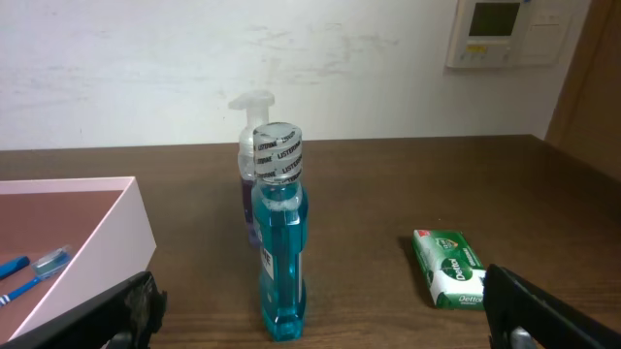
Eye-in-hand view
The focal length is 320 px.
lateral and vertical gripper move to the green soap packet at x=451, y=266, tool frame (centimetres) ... 13.4 to the right, then 13.0 down
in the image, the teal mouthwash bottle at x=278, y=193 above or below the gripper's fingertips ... above
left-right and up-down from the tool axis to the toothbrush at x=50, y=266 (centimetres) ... 26.1 to the left, then 14.5 down
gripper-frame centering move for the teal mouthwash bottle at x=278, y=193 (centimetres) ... 1.9 to the left, then 2.5 down
